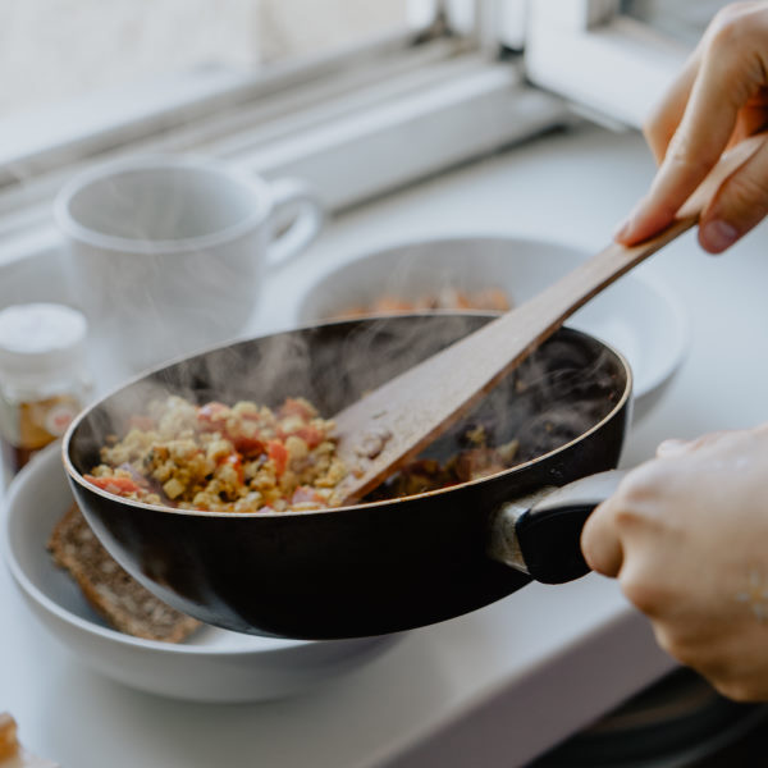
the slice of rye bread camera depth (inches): 28.0
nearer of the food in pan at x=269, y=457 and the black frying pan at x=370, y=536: black frying pan
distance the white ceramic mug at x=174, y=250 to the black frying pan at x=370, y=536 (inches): 10.4
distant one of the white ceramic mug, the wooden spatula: white ceramic mug
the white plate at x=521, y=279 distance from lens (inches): 35.8
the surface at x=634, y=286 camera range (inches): 33.7
